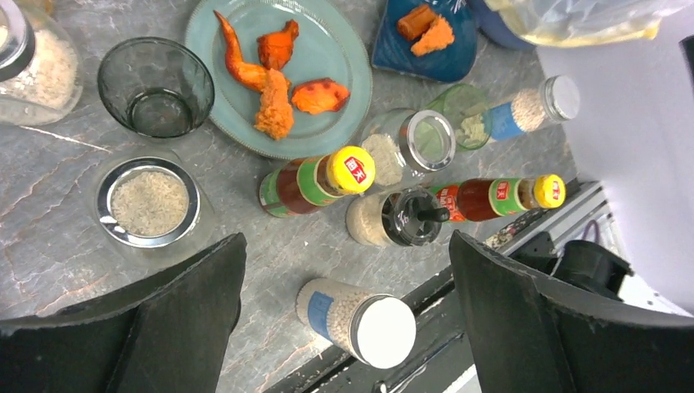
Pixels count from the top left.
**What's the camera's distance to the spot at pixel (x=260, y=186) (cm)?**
approximately 39.9 centimeters

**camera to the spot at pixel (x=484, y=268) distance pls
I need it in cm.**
approximately 11.3 centimeters

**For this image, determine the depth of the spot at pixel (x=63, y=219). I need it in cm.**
approximately 31.5 centimeters

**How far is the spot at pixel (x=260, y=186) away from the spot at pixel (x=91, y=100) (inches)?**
approximately 7.0 inches

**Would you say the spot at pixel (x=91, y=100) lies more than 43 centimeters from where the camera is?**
no

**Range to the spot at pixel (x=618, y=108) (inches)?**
approximately 25.0 inches

